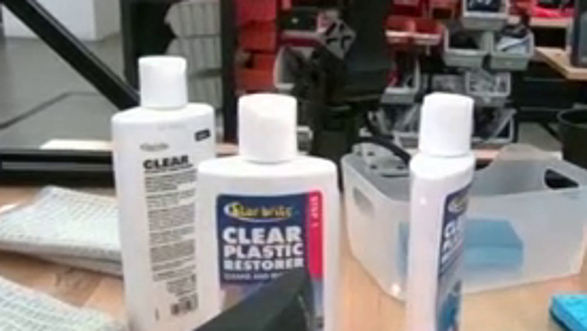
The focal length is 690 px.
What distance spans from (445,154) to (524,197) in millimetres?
231

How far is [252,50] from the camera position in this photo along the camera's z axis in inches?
111.52

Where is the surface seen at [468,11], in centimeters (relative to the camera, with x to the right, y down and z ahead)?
(57.4, -50.7, 221.7)

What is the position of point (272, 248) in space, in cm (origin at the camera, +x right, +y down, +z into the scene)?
(-0.8, 4.0, 33.7)

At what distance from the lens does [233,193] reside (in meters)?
0.331

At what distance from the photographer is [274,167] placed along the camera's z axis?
1.085 feet

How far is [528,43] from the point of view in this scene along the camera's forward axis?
7.552 ft

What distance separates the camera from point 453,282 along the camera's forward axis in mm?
319

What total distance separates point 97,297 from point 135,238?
0.375 feet

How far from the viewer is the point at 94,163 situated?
2.609 feet

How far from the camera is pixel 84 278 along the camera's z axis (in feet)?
1.853

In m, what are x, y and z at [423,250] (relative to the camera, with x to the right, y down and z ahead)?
(0.061, 0.040, 0.315)

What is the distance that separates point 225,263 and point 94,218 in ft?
1.021

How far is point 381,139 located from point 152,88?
385 millimetres

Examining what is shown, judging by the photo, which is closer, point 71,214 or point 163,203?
point 163,203

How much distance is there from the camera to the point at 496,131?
7.780ft

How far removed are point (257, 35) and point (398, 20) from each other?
0.644m

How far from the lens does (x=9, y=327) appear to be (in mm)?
456

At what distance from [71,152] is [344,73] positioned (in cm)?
32.9
